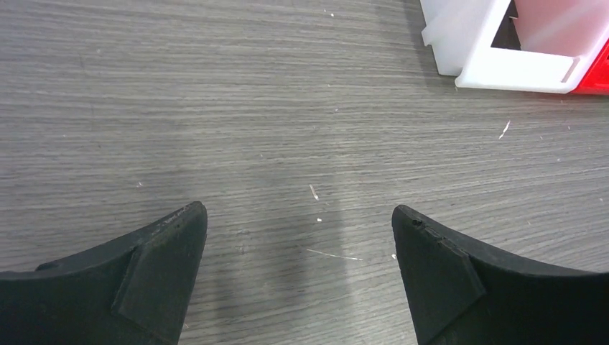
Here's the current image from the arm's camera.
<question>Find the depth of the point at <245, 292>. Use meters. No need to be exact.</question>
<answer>The camera is 0.17 meters from the point at <245, 292>.</answer>
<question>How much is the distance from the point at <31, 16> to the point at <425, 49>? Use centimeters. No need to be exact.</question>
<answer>28 centimeters or so.</answer>
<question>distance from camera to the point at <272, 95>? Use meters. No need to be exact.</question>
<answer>About 0.21 meters.</answer>
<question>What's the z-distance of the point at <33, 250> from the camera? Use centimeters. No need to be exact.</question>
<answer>About 15 centimeters.</answer>
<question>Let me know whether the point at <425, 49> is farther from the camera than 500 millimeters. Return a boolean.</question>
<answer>False</answer>
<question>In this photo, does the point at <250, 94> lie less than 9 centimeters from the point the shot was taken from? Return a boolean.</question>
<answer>False</answer>
